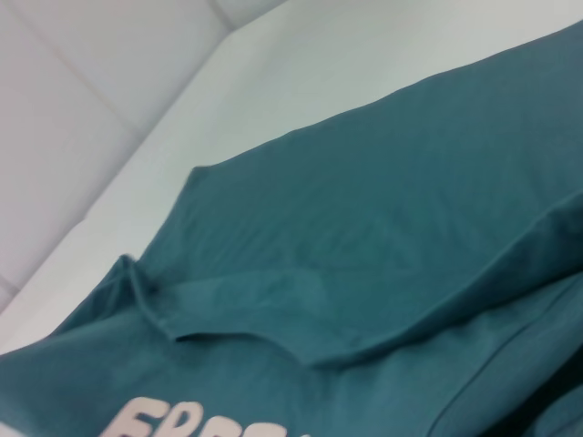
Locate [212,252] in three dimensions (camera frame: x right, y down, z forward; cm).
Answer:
(-8.3, 3.1, 54.7)

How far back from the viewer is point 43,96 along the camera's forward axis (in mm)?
963

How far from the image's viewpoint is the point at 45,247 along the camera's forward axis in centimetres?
93.8

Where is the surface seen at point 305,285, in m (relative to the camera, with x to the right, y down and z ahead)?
(0.007, 0.048, 0.413)

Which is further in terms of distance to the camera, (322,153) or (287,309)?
(322,153)

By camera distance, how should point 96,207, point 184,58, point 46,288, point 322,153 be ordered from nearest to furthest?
1. point 322,153
2. point 46,288
3. point 96,207
4. point 184,58

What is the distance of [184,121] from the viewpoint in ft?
3.263

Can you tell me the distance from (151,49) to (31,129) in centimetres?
31.8

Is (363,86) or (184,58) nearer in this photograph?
(363,86)

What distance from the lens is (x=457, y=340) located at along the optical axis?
30.3 cm

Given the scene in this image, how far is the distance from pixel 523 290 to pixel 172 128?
2.665 feet

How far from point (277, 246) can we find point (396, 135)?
0.146 meters

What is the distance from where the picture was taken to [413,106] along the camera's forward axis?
0.512 metres

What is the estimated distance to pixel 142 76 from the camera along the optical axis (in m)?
1.118

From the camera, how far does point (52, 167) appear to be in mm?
961

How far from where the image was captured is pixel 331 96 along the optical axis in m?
0.660

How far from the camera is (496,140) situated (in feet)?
1.323

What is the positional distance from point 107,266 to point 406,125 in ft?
1.426

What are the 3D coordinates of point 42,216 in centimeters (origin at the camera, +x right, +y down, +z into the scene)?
(-43.0, -0.9, 94.1)

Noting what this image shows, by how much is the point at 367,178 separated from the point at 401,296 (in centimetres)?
14.9

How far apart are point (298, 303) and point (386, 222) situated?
89 mm

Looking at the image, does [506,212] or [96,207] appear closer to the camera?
[506,212]

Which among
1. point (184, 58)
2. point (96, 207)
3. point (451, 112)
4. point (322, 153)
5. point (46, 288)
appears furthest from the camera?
point (184, 58)
